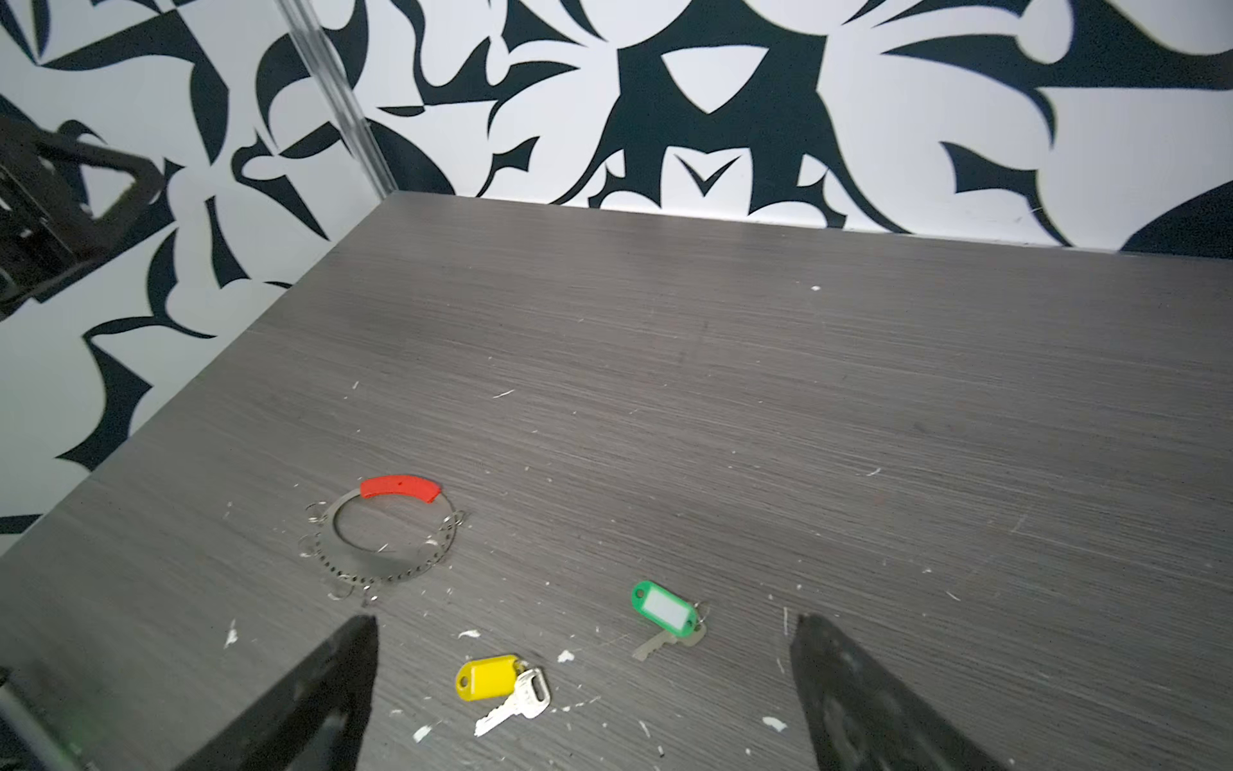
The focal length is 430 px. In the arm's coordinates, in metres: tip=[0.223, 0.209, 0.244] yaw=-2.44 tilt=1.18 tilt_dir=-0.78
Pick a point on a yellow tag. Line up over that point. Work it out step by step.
Yellow tag: pixel (485, 678)
Spot straight below the gripper: (662, 730)
Gap right in the picture ≈ -0.119 m
Gap up in the picture ≈ 0.030 m
Picture right, in the arm's axes = (cos(yaw), sin(yaw)) = (cos(-2.44), sin(-2.44)) = (-0.764, -0.645)
Picture up, in the arm's axes = (-sin(yaw), cos(yaw)) = (0.645, -0.764)
Move = gap right × picture right + gap up × picture up = -0.119 × (-0.764, -0.645) + 0.030 × (0.645, -0.764) = (0.110, 0.054) m
New position = tip + move = (0.223, 0.209) + (0.110, 0.054) = (0.333, 0.263) m
Distance to move = √(0.110² + 0.054²) = 0.123 m
Already lined up (within 0.02 m)? 0.123 ≥ 0.02, so no
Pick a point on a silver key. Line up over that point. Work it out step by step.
Silver key: pixel (665, 638)
Spot straight below the gripper: (662, 730)
Gap right in the picture ≈ 0.007 m
Gap up in the picture ≈ 0.047 m
Picture right, in the arm's axes = (cos(yaw), sin(yaw)) = (cos(-2.44), sin(-2.44)) = (-0.764, -0.645)
Picture up, in the arm's axes = (-sin(yaw), cos(yaw)) = (0.645, -0.764)
Move = gap right × picture right + gap up × picture up = 0.007 × (-0.764, -0.645) + 0.047 × (0.645, -0.764) = (0.025, -0.040) m
New position = tip + move = (0.223, 0.209) + (0.025, -0.040) = (0.248, 0.169) m
Distance to move = √(0.025² + (-0.040)²) = 0.047 m
Already lined up (within 0.02 m)? 0.047 ≥ 0.02, so no
